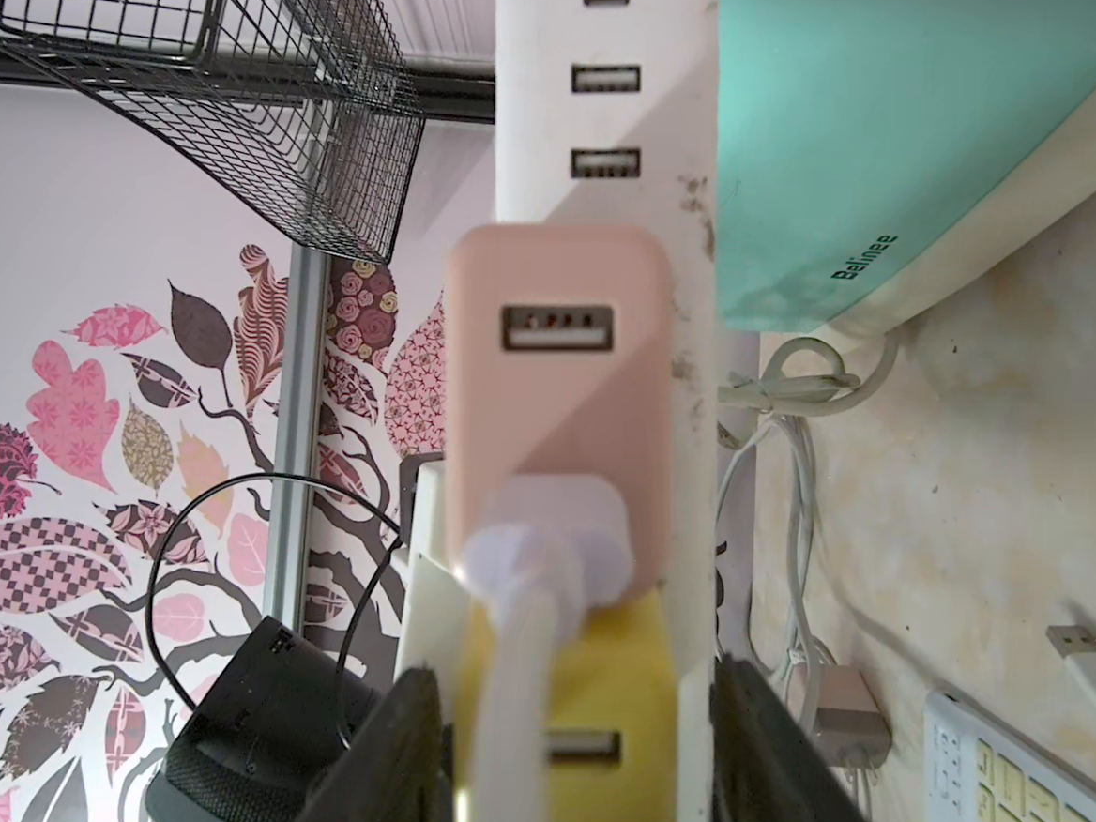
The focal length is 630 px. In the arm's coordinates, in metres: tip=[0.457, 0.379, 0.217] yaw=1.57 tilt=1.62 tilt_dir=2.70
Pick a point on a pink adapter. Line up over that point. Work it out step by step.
Pink adapter: at (559, 383)
Going straight down, the gripper lands: right of the picture
Error right in the picture ≈ 0.046 m (measured parallel to the ground, though from here the point appears left of the landing spot)
Error up in the picture ≈ -0.025 m
Picture right, in the arm's axes = (cos(yaw), sin(yaw)) = (cos(1.57), sin(1.57)) = (0.001, 1.000)
Picture up, in the arm's axes = (-sin(yaw), cos(yaw)) = (-1.000, 0.001)
Move = error right · picture right + error up · picture up = 0.046 · (0.001, 1.000) + (-0.025) · (-1.000, 0.001) = (0.025, 0.046) m
Target = tip + move = (0.457, 0.379) + (0.025, 0.046) = (0.482, 0.425) m
Length of the move = √(0.025² + 0.046²) = 0.052 m
Lined up before moving (within 0.02 m)? 0.052 ≥ 0.02, so no
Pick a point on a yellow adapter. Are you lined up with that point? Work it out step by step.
Yellow adapter: at (627, 677)
Going straight down, the gripper lands: right of the picture
Error right in the picture ≈ 0.018 m (measured parallel to the ground, though from here the point appears left of the landing spot)
Error up in the picture ≈ -0.026 m
Picture right, in the arm's axes = (cos(yaw), sin(yaw)) = (cos(1.57), sin(1.57)) = (0.001, 1.000)
Picture up, in the arm's axes = (-sin(yaw), cos(yaw)) = (-1.000, 0.001)
Move = error right · picture right + error up · picture up = 0.018 · (0.001, 1.000) + (-0.026) · (-1.000, 0.001) = (0.026, 0.018) m
Target = tip + move = (0.457, 0.379) + (0.026, 0.018) = (0.483, 0.397) m
Length of the move = √(0.026² + 0.018²) = 0.032 m
Lined up (within 0.02 m)? 0.032 ≥ 0.02, so no
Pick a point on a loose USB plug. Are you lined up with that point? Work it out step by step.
Loose USB plug: at (1075, 641)
Going straight down, the gripper lands: right of the picture
Error right in the picture ≈ -0.029 m
Error up in the picture ≈ 0.133 m
Picture right, in the arm's axes = (cos(yaw), sin(yaw)) = (cos(1.57), sin(1.57)) = (0.001, 1.000)
Picture up, in the arm's axes = (-sin(yaw), cos(yaw)) = (-1.000, 0.001)
Move = error right · picture right + error up · picture up = -0.029 · (0.001, 1.000) + 0.133 · (-1.000, 0.001) = (-0.133, -0.029) m
Target = tip + move = (0.457, 0.379) + (-0.133, -0.029) = (0.324, 0.350) m
Length of the move = √((-0.133)² + (-0.029)²) = 0.136 m
Lined up (within 0.02 m)? 0.136 ≥ 0.02, so no
